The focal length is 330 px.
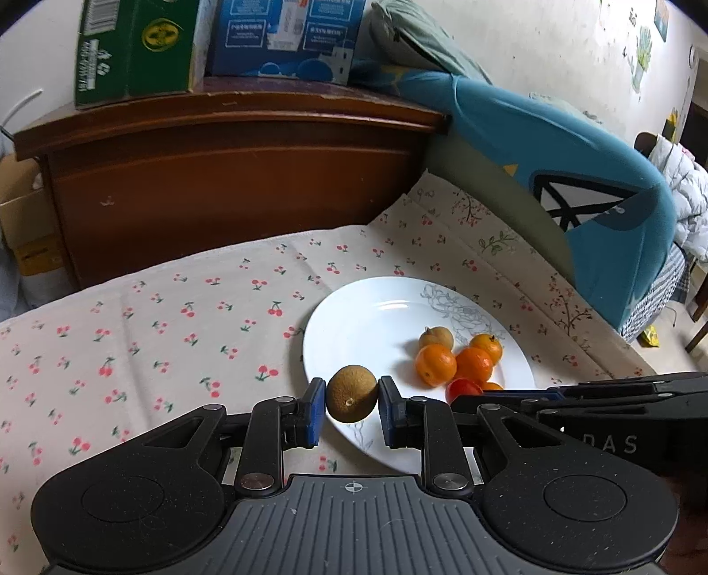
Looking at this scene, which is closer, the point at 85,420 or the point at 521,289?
the point at 85,420

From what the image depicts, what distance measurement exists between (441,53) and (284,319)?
436mm

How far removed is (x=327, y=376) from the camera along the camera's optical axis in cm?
22.9

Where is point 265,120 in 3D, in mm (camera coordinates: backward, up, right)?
(-268, 174, -85)

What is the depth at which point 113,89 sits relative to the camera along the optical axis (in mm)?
178

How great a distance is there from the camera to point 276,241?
0.350 m

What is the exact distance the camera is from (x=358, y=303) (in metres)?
0.297

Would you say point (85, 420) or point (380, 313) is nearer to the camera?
point (85, 420)

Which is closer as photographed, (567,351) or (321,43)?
(567,351)

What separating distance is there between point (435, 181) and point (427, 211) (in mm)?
42

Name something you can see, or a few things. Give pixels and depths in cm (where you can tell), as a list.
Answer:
- green carton (132, 48)
- teal blanket (575, 176): 24.8 cm
- dark wooden headboard (230, 176): 30.5 cm
- blue box (283, 40): 39.0 cm
- cherry-print cloth (176, 319): 24.6 cm

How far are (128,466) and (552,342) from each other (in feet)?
1.173

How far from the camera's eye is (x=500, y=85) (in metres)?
0.778

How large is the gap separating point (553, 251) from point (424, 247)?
6.15 inches

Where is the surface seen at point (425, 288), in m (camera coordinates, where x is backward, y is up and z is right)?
(-0.332, 0.017, 0.072)

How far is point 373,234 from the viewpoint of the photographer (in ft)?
1.338

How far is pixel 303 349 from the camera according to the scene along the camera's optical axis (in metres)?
0.239

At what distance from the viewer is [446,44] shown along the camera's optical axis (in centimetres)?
37.0
